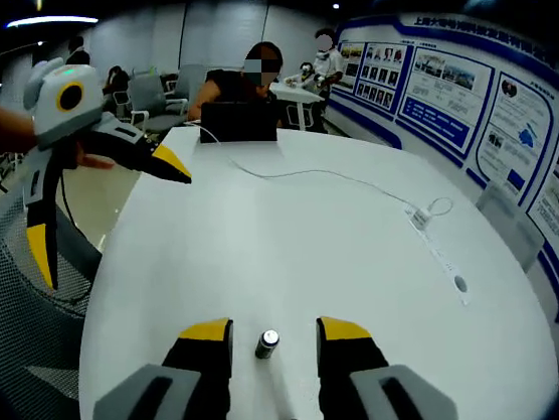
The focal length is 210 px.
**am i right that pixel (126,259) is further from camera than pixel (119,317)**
yep

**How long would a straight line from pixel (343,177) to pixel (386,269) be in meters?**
0.274 metres

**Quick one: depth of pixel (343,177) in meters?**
0.503 metres

